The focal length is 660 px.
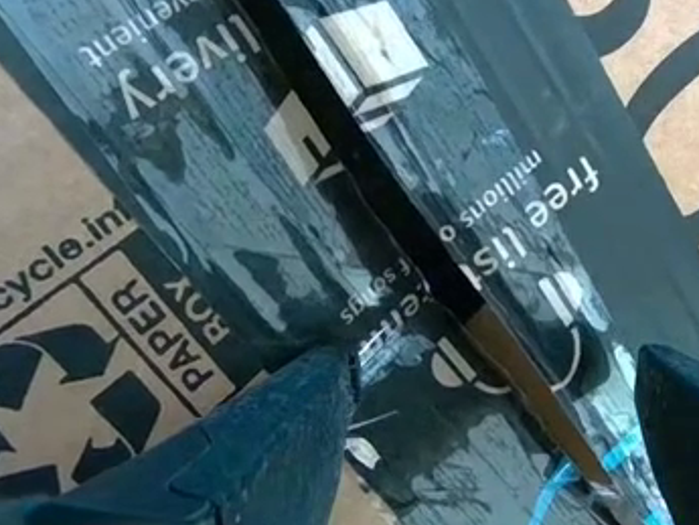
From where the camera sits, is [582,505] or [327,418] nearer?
[327,418]

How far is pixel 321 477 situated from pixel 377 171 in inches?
1.86

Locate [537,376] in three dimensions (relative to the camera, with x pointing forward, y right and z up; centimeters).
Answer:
(11.2, 3.3, -2.0)

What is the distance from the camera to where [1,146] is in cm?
8.9

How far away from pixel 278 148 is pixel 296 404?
0.137ft

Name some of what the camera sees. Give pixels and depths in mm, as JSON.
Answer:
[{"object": "black printed tape strip", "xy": [460, 153], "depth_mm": 103}]

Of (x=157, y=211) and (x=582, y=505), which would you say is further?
(x=582, y=505)

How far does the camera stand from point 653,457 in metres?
0.09

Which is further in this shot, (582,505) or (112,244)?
(582,505)

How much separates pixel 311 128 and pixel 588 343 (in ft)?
0.20

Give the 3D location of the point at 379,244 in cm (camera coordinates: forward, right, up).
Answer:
(11.0, 0.5, 0.3)

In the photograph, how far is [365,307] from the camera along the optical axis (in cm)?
11.0

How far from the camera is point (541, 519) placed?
12.6 centimetres

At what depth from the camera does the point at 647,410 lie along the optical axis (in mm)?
89

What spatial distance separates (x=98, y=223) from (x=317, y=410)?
1.57 inches

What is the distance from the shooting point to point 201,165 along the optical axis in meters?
0.10

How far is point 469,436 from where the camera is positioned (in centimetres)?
11.9

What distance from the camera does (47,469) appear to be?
94 mm
